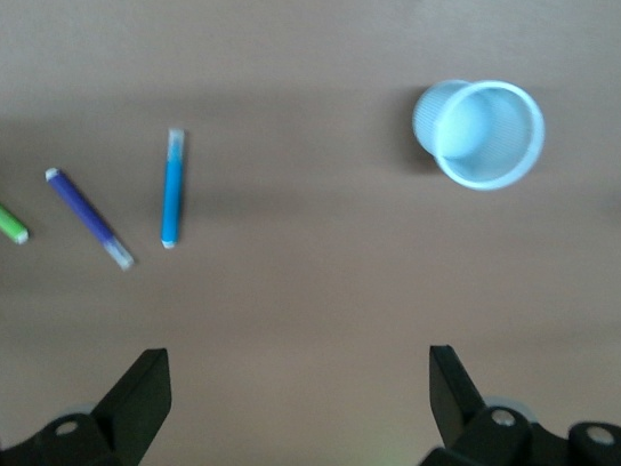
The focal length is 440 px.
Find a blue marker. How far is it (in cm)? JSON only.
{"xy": [56, 177], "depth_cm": 47.1}
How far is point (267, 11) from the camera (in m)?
0.427
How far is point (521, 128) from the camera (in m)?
0.388
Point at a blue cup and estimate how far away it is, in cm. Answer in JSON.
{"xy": [482, 128], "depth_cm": 44.7}
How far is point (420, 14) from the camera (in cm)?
42.5
